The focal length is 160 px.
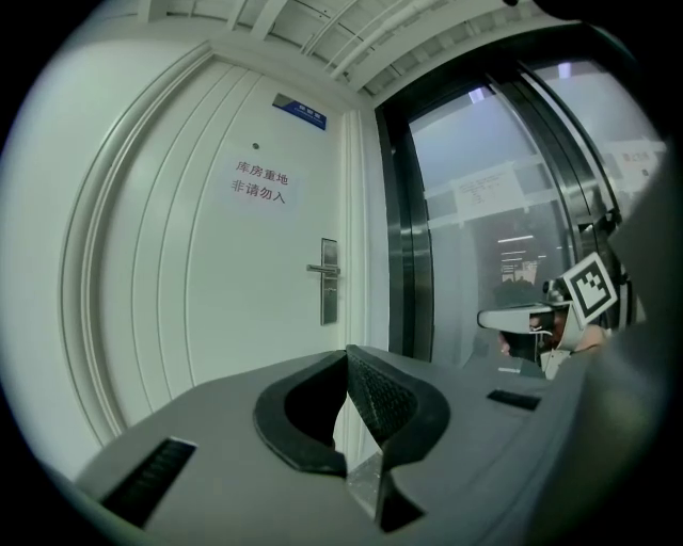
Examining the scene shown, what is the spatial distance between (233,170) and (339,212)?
0.443 meters

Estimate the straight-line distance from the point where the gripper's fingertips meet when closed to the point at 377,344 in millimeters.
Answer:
685

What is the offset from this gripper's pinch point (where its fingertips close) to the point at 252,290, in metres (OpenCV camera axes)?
(-0.282, 0.006, 0.335)

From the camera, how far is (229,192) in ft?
1.353

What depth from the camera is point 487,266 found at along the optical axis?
1.865 ft

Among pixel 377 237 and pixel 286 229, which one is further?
pixel 377 237

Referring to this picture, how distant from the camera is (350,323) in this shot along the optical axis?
622mm

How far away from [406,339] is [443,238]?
545mm

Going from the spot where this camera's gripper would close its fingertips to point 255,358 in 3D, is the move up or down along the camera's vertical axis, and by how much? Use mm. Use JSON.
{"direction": "down", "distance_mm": 218}

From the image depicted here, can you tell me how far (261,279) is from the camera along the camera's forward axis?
1.530ft

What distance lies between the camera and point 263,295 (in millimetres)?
464

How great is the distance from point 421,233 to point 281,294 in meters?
0.753

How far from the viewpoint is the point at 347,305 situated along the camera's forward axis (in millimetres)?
628

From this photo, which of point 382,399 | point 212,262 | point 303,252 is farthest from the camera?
point 303,252

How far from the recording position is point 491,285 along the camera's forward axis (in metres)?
0.549

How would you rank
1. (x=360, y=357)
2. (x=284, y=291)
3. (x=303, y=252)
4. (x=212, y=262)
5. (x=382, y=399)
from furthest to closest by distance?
(x=303, y=252) > (x=284, y=291) > (x=212, y=262) > (x=360, y=357) > (x=382, y=399)

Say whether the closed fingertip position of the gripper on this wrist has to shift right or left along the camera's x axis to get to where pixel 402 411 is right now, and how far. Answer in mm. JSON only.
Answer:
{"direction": "right", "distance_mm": 19}

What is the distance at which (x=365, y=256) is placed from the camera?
67.9 cm

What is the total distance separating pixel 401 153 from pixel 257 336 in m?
1.268

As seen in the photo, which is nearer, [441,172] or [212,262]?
[212,262]

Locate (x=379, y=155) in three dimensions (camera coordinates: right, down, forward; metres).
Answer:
(0.229, -0.740, 0.883)

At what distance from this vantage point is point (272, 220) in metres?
0.499

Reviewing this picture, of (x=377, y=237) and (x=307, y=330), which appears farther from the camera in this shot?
(x=377, y=237)

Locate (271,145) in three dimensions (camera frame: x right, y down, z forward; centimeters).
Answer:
(-27.8, -48.7, 49.9)

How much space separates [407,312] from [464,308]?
0.275 m

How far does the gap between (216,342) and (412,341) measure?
2.798 feet

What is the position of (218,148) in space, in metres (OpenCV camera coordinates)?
(-0.418, -0.410, 0.377)
